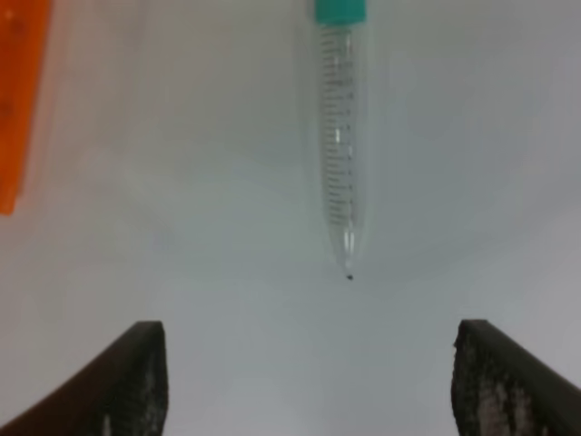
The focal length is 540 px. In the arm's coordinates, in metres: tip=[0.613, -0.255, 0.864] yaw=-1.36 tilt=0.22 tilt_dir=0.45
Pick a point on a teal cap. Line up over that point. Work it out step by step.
Teal cap: at (333, 13)
Where the gripper would land: (312, 231)
Error right in the image ≈ 0.009 m
Error up in the image ≈ 0.097 m
Image right, in the arm's axes = (cos(yaw), sin(yaw)) = (cos(-1.36), sin(-1.36)) = (0.209, -0.978)
Image up, in the arm's axes = (-sin(yaw), cos(yaw)) = (0.978, 0.209)
Move = error right · image right + error up · image up = 0.009 · (0.209, -0.978) + 0.097 · (0.978, 0.209) = (0.097, 0.011) m
Goal = tip + move = (0.613, -0.255) + (0.097, 0.011) = (0.710, -0.244) m
Distance to move = √(0.097² + 0.011²) = 0.098 m
Lined up before the move (within 0.02 m)? 0.098 ≥ 0.02, so no
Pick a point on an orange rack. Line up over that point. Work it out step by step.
Orange rack: at (23, 17)
Where the gripper would land: (312, 231)
Error right in the image ≈ -0.119 m
Error up in the image ≈ 0.094 m
Image right, in the arm's axes = (cos(yaw), sin(yaw)) = (cos(-1.36), sin(-1.36)) = (0.209, -0.978)
Image up, in the arm's axes = (-sin(yaw), cos(yaw)) = (0.978, 0.209)
Move = error right · image right + error up · image up = -0.119 · (0.209, -0.978) + 0.094 · (0.978, 0.209) = (0.067, 0.136) m
Goal = tip + move = (0.613, -0.255) + (0.067, 0.136) = (0.680, -0.119) m
Distance to move = √(0.067² + 0.136²) = 0.152 m
Lined up before the move (within 0.02 m)? 0.152 ≥ 0.02, so no
